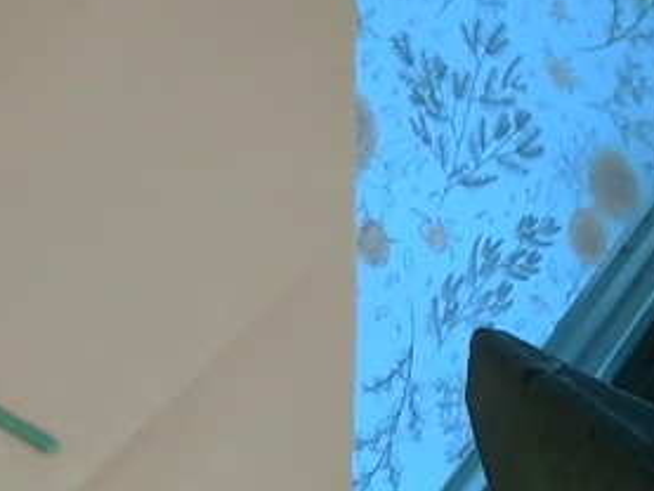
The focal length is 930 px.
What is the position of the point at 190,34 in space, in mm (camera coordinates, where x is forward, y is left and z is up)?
(395, 59, 92)

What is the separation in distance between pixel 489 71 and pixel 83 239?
0.25 m

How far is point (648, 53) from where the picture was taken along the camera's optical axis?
580 millimetres

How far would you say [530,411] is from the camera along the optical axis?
0.417 feet

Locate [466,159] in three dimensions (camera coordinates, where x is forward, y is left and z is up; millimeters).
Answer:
(476, -67, 43)

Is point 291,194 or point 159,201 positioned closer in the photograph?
point 159,201

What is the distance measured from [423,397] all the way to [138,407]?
5.52 inches

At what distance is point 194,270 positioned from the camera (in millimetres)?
373

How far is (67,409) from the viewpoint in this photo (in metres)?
0.33

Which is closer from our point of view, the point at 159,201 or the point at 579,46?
the point at 159,201

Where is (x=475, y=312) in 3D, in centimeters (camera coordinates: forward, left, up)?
(45.8, -6.9, -3.2)

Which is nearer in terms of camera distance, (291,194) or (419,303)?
(291,194)

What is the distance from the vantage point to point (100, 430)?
13.28 inches

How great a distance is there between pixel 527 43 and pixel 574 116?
0.05 m

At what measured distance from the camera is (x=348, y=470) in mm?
398

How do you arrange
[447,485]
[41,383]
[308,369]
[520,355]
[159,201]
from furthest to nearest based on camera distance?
1. [447,485]
2. [308,369]
3. [159,201]
4. [41,383]
5. [520,355]

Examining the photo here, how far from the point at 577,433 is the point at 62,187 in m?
0.27

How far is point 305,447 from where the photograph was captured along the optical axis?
0.39 metres

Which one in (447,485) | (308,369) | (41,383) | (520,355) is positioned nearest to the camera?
(520,355)

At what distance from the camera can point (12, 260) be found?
330mm

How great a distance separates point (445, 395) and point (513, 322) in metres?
0.06

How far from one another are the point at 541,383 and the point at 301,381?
0.28 meters

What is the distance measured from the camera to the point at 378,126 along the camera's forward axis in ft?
1.47
